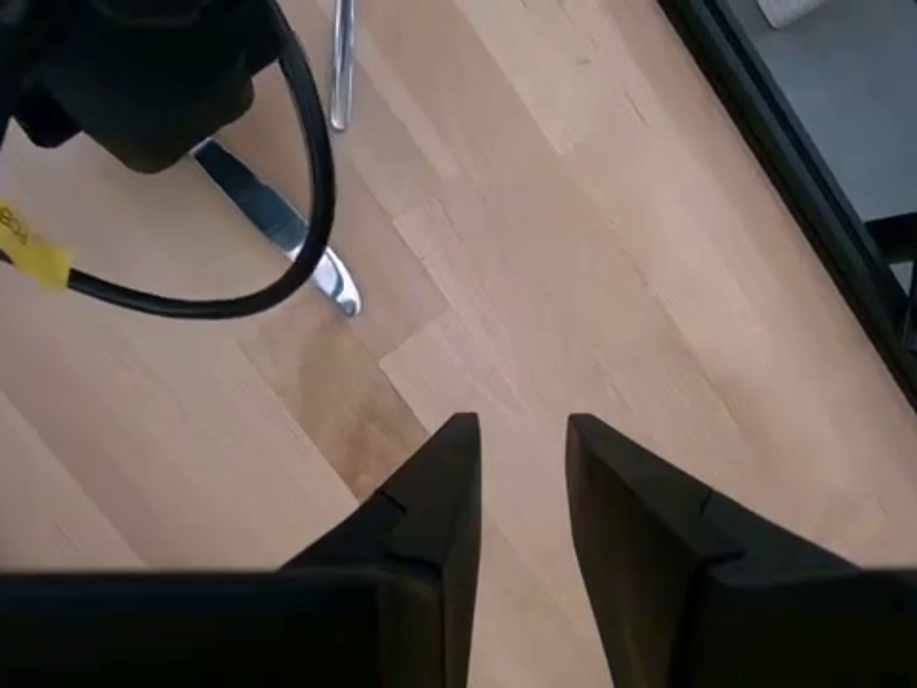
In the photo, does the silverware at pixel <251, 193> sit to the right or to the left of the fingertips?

left

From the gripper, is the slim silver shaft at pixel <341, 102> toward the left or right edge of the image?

left

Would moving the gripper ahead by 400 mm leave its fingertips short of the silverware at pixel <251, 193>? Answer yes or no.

no

